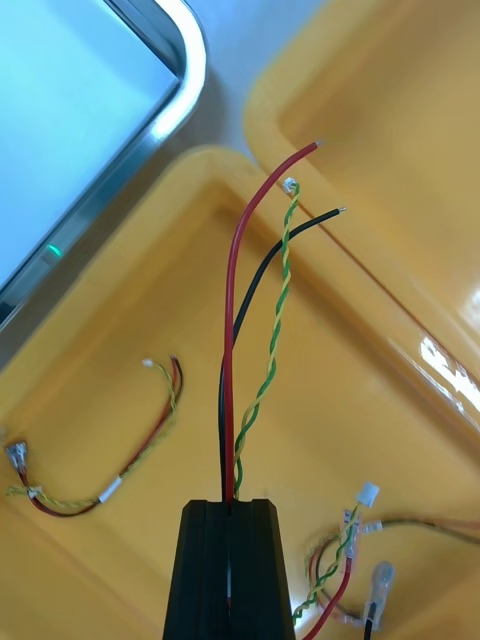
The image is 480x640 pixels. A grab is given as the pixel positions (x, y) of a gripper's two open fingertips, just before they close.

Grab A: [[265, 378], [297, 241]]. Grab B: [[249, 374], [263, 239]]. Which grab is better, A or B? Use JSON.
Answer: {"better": "A", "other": "slips"}

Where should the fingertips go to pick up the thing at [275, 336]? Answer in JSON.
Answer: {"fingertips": [[269, 376], [287, 242]]}

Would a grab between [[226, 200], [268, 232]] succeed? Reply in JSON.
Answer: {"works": true}

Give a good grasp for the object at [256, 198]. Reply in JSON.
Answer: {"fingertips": [[238, 172], [288, 211]]}

